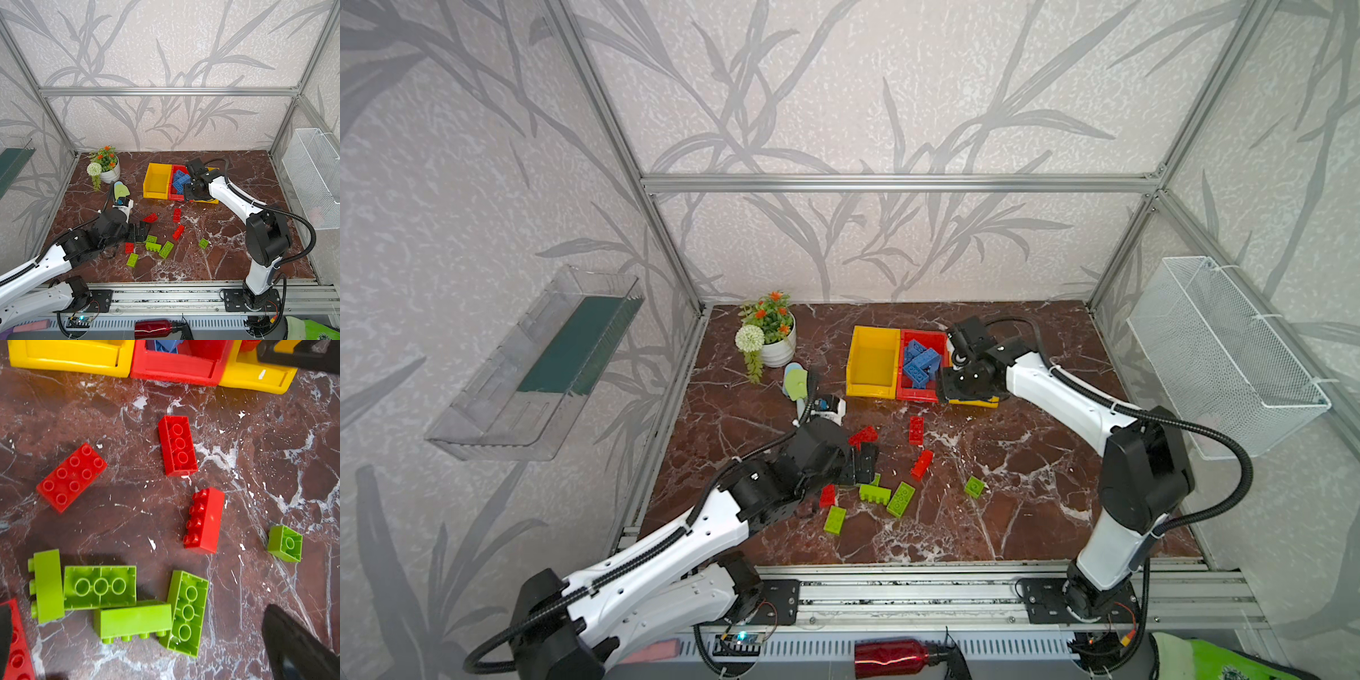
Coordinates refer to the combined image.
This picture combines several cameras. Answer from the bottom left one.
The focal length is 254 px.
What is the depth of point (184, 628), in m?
0.240
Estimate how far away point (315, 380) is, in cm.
45.6
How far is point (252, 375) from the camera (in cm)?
33.7
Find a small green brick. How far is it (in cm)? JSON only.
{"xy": [285, 542], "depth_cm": 30.4}
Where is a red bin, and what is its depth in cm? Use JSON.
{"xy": [171, 368], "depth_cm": 29.5}
